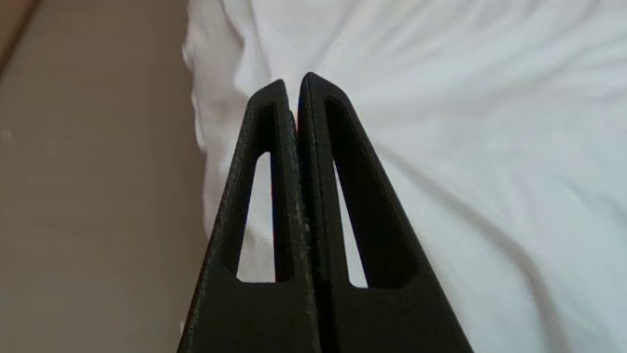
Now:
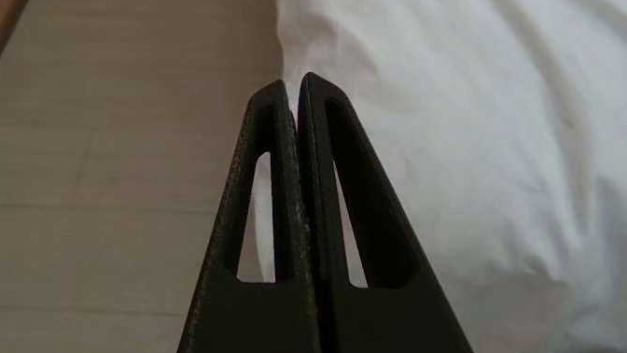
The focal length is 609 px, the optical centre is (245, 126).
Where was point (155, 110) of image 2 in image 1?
[88, 264]
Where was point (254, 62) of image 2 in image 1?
[183, 211]
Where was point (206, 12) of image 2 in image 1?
[136, 162]
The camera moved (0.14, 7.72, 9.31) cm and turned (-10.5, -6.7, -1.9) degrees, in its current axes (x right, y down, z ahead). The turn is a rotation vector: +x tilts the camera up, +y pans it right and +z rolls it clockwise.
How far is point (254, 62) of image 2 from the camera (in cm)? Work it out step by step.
In image 1: (183, 211)
Lens distortion: small
With the camera's turn undone = (183, 211) rotated by (10.5, 6.7, 1.9) degrees = (254, 98)
Disparity in y = 98 − 62 = 36 px
Pixels from centre = 98 − 126 = -28 px
Depth = (focal length × move down − pixels from centre × move ahead) / disparity = (609 × 7.72 − (-28) × 9.31) / 36 = (4701.48 − (-260.68)) / 36 = 4962.16 / 36 = 137.8 cm
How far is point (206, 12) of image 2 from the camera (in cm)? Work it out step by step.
In image 1: (136, 162)
Lens distortion: small
With the camera's turn undone = (136, 162) rotated by (10.5, 6.7, 1.9) degrees = (209, 48)
Disparity in y = 48 − 12 = 36 px
Pixels from centre = 48 − 126 = -78 px
Depth = (focal length × move down − pixels from centre × move ahead) / disparity = (609 × 7.72 − (-78) × 9.31) / 36 = (4701.48 − (-726.18)) / 36 = 5427.66 / 36 = 150.8 cm
